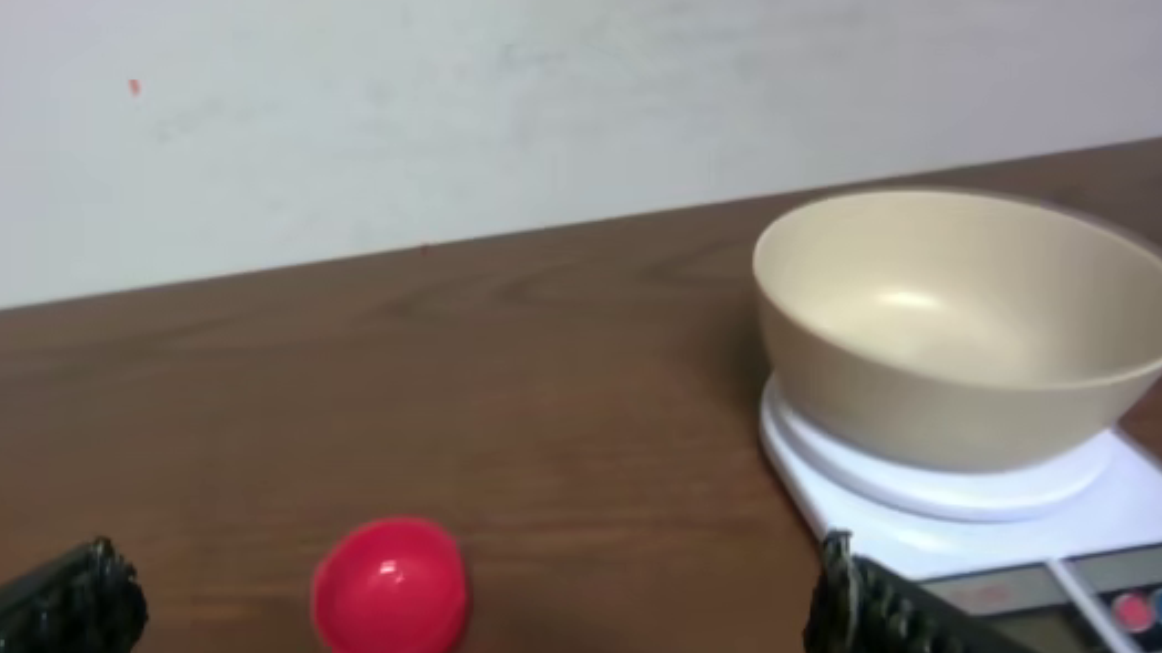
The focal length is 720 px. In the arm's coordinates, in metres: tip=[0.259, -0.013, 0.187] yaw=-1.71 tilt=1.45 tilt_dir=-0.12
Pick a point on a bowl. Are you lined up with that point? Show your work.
Bowl: pixel (972, 313)
Where the gripper would land, going straight down: below the image
Offset right in the image ≈ 0.243 m
Offset up in the image ≈ 0.260 m
Image right, in the arm's axes = (cos(yaw), sin(yaw)) = (cos(-1.71), sin(-1.71)) = (-0.139, -0.990)
Image up, in the arm's axes = (-sin(yaw), cos(yaw)) = (0.990, -0.139)
Move = offset right · image right + offset up · image up = 0.243 · (-0.139, -0.990) + 0.260 · (0.990, -0.139) = (0.224, -0.277) m
Goal = tip + move = (0.259, -0.013) + (0.224, -0.277) = (0.483, -0.290) m
Distance to move = √(0.224² + (-0.277)²) = 0.356 m
Lined up (within 0.02 m)? 0.356 ≥ 0.02, so no
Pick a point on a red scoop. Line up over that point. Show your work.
Red scoop: pixel (388, 589)
Where the gripper would land, going straight down: below the image
Offset right in the image ≈ -0.062 m
Offset up in the image ≈ 0.147 m
Image right, in the arm's axes = (cos(yaw), sin(yaw)) = (cos(-1.71), sin(-1.71)) = (-0.139, -0.990)
Image up, in the arm's axes = (-sin(yaw), cos(yaw)) = (0.990, -0.139)
Move = offset right · image right + offset up · image up = -0.062 · (-0.139, -0.990) + 0.147 · (0.990, -0.139) = (0.154, 0.041) m
Goal = tip + move = (0.259, -0.013) + (0.154, 0.041) = (0.413, 0.028) m
Distance to move = √(0.154² + 0.041²) = 0.159 m
Already lined up (within 0.02 m)? 0.159 ≥ 0.02, so no
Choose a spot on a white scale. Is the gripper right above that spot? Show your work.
White scale: pixel (1056, 532)
Where the gripper would land, going straight down: below the image
Offset right in the image ≈ 0.217 m
Offset up in the image ≈ 0.139 m
Image right, in the arm's axes = (cos(yaw), sin(yaw)) = (cos(-1.71), sin(-1.71)) = (-0.139, -0.990)
Image up, in the arm's axes = (-sin(yaw), cos(yaw)) = (0.990, -0.139)
Move = offset right · image right + offset up · image up = 0.217 · (-0.139, -0.990) + 0.139 · (0.990, -0.139) = (0.107, -0.234) m
Goal = tip + move = (0.259, -0.013) + (0.107, -0.234) = (0.366, -0.247) m
Distance to move = √(0.107² + (-0.234)²) = 0.257 m
Lined up (within 0.02 m)? 0.257 ≥ 0.02, so no
